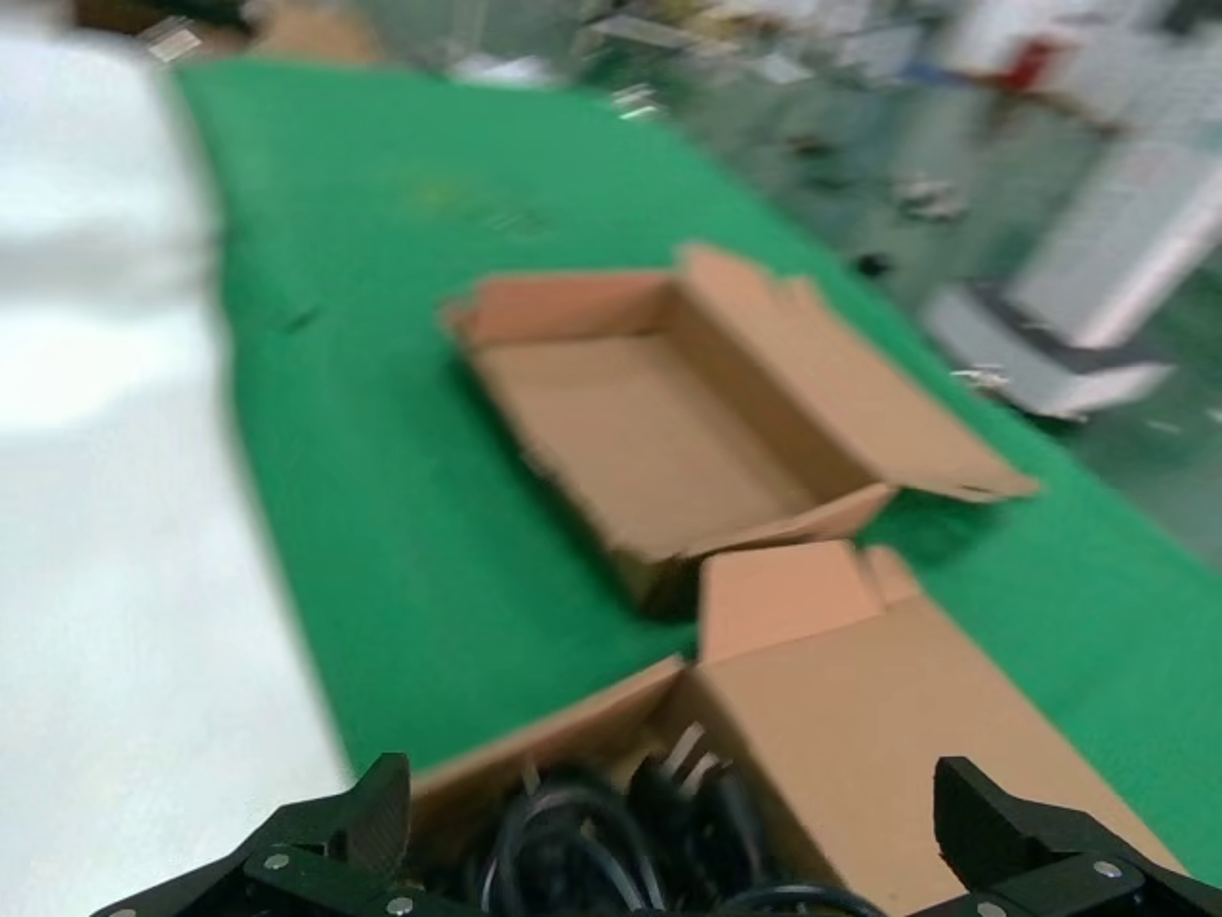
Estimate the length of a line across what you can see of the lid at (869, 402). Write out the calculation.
Actual span ~ 30.9 cm
Opposite edges: (691, 245), (981, 501)
Span in the image = sqrt((981 - 691)**2 + (501 - 245)**2) = 387 px
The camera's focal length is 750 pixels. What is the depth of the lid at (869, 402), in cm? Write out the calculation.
Distance from the camera = focal length * actual span / span in the image = 750 * 30.9 / 387 = 59.9 cm
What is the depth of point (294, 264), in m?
0.542
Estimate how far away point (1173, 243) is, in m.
2.046
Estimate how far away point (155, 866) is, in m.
0.264
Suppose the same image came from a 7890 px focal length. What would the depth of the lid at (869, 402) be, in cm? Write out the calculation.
Distance from the camera = focal length * actual span / span in the image = 7890 * 30.9 / 387 = 630.0 cm
